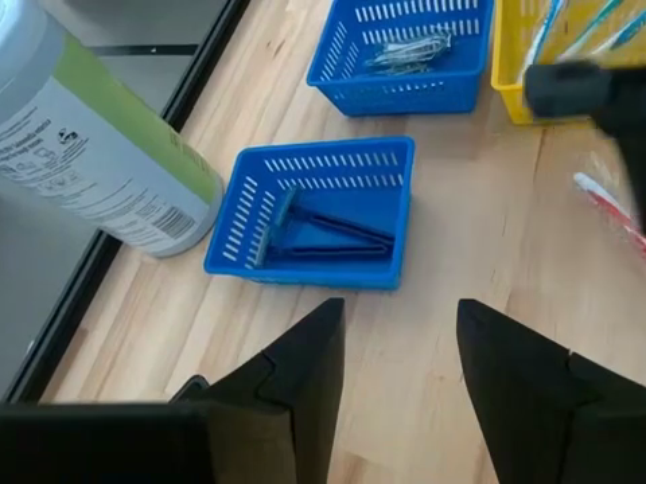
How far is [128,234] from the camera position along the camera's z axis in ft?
1.302

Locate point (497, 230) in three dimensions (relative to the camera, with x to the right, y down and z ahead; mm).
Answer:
(132, -9, 318)

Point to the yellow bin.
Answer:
[576,54]

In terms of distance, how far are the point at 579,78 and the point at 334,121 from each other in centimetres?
27.1

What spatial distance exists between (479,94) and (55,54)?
320 millimetres

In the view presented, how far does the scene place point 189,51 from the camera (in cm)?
225.4

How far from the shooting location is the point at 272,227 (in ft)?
1.250

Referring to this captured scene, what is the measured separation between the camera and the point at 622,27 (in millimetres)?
323

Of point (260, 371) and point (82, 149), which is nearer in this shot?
point (260, 371)

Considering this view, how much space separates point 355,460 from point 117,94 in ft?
1.025

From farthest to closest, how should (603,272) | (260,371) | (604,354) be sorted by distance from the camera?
(603,272) → (604,354) → (260,371)

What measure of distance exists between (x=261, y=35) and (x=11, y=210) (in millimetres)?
2142

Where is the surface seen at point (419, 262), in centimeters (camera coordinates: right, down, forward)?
(7.5, 1.6, 33.3)

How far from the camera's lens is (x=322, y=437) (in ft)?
0.263

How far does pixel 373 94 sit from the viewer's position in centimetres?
37.6

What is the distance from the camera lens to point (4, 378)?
1.690 m

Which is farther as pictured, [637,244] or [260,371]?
[637,244]

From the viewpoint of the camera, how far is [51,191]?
0.337 metres
